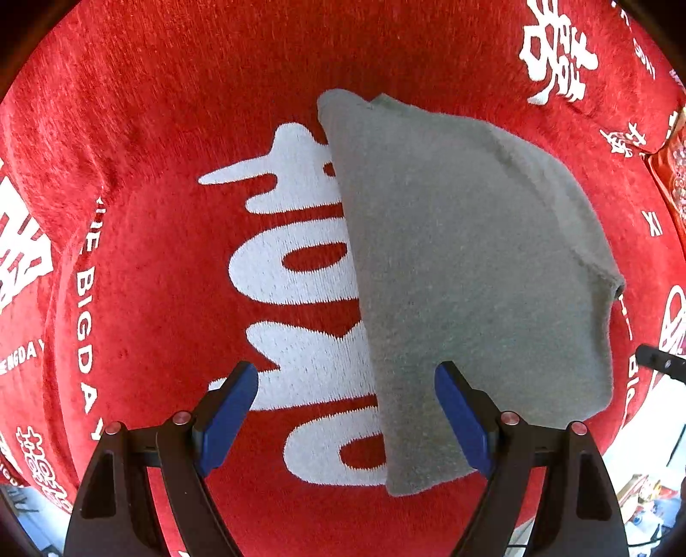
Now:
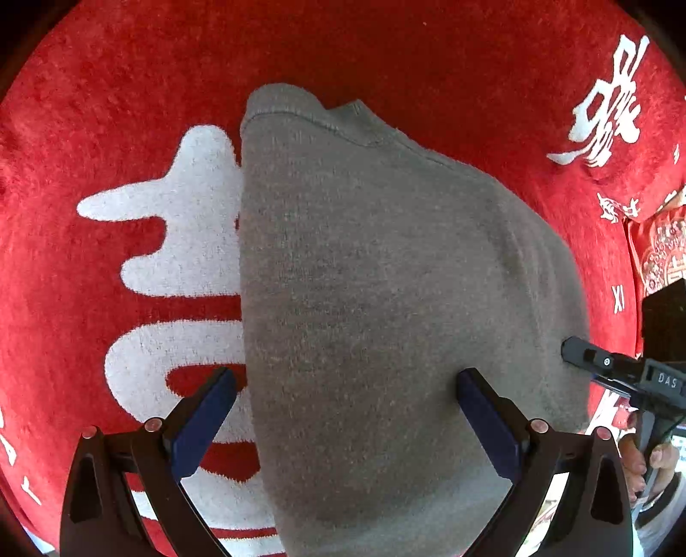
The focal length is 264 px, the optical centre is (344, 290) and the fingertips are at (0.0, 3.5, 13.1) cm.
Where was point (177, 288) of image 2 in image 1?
[290, 206]
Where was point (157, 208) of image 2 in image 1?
[267, 169]
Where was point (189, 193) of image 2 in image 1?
[287, 159]
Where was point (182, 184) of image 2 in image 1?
[281, 155]
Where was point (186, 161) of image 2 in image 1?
[280, 143]
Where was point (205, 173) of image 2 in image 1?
[296, 147]
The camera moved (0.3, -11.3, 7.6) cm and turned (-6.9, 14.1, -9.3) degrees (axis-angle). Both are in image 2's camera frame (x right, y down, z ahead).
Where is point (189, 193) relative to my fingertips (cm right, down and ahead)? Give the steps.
In image 1: (287, 159)
Lens distortion: too large to triangulate
Depth: about 12.6 cm
Right of the camera: about -8.9 cm
Down from the camera: about -5.6 cm
From the fingertips = (right, down, depth) - fingertips = (-8.9, -5.6, 12.6) - (0.0, 3.5, 13.1) = (-8.9, -9.1, -0.5) cm
Between the fingers? no
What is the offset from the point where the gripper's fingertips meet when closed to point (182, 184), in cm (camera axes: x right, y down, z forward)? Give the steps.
In image 1: (281, 155)
Lens distortion: too large to triangulate
Depth: about 12.4 cm
Right of the camera: about -9.5 cm
Down from the camera: about -6.3 cm
From the fingertips = (right, down, depth) - fingertips = (-9.5, -6.3, 12.4) - (0.0, 3.5, 13.1) = (-9.5, -9.8, -0.7) cm
Between the fingers? no
